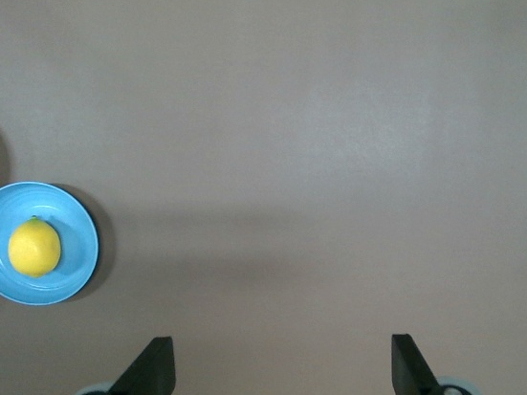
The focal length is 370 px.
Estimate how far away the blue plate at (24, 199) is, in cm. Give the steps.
True span ≈ 19.2 cm
Edge pixels: (49, 185), (49, 303)
Apparent span = 303 - 185 = 118 px
Depth = focal length × true span / apparent span = 370 × 19.2 / 118 = 60.2 cm
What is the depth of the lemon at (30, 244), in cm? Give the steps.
True span ≈ 7.8 cm
Edge pixels: (15, 230), (54, 268)
Apparent span = √((54 - 15)² + (268 - 230)²) = 54 px
Depth = focal length × true span / apparent span = 370 × 7.8 / 54 = 53.4 cm
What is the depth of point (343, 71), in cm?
58.4
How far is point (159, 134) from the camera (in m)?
0.590
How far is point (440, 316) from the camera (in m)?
0.630
